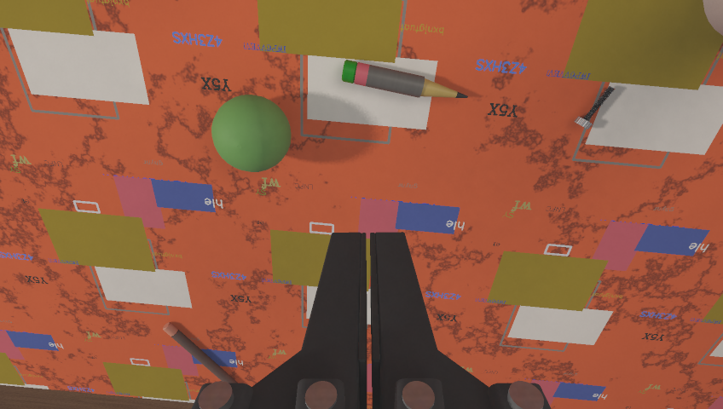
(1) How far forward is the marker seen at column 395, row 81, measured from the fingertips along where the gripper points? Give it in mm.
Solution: 185 millimetres.
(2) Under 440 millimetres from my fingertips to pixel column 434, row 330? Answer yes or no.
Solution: Yes.
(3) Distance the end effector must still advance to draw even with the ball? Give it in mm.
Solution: 150 millimetres.
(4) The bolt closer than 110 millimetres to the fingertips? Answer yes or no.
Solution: No.
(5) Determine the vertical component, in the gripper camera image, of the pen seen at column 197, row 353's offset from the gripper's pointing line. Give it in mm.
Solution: Down: 287 millimetres.
